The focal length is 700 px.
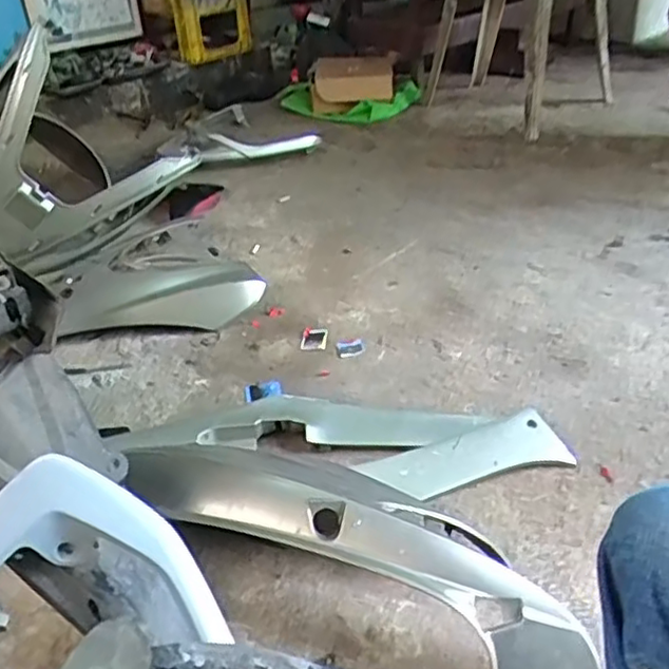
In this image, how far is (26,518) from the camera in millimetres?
652

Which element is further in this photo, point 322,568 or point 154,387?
point 154,387

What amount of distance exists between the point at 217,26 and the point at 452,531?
6.531ft

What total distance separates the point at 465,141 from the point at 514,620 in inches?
59.79

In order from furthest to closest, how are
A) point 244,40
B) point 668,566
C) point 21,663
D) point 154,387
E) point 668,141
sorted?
point 244,40, point 668,141, point 154,387, point 21,663, point 668,566

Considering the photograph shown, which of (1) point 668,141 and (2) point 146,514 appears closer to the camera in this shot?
(2) point 146,514

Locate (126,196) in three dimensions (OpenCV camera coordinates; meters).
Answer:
(-0.425, -0.281, 1.436)

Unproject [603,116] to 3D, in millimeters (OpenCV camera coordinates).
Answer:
(846, -686, 2221)

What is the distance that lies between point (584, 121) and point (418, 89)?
1.749 ft

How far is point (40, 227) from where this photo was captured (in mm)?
1409

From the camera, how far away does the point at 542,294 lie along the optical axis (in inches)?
53.31

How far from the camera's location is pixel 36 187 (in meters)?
1.355

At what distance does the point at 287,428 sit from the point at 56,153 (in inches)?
45.69

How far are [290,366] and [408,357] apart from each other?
0.687ft

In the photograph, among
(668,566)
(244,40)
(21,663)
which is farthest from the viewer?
(244,40)

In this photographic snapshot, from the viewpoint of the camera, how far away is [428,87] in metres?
2.227

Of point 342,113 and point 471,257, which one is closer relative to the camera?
point 471,257

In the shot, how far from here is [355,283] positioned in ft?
4.802

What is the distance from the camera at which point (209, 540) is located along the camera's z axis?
89.7cm

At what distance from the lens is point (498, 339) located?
1.268m

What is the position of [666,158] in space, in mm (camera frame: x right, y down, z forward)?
(926, -490, 1966)

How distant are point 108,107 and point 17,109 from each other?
0.928 m

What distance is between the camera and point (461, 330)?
128.0cm
